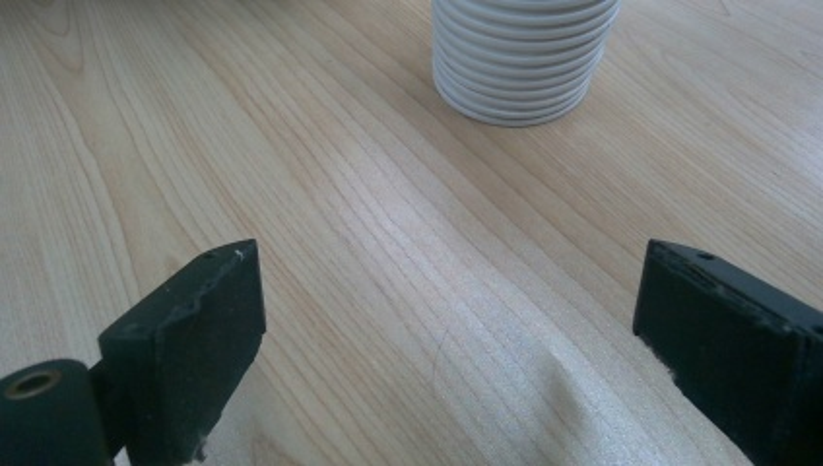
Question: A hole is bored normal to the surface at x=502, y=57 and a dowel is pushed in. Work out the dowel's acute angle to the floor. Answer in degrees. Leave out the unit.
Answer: 0

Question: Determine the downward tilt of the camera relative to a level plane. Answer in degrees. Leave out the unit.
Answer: 59

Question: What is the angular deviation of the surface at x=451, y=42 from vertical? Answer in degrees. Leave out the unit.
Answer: 0

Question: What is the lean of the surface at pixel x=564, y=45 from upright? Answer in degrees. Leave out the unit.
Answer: 2

